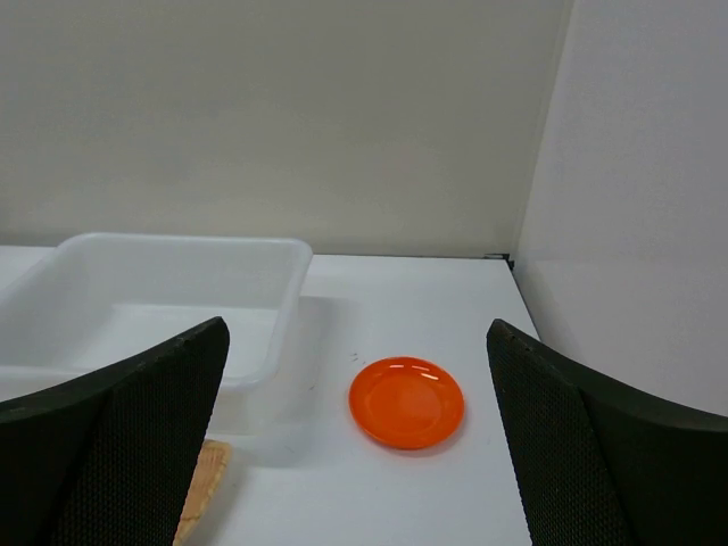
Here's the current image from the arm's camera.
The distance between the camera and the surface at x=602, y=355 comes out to 57.0 centimeters.
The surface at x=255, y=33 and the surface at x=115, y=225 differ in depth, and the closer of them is the surface at x=255, y=33.
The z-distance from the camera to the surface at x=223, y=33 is 70.0 centimeters.
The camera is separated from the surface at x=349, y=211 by 87.9 centimeters.
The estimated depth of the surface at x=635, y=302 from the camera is 50.4 centimeters.
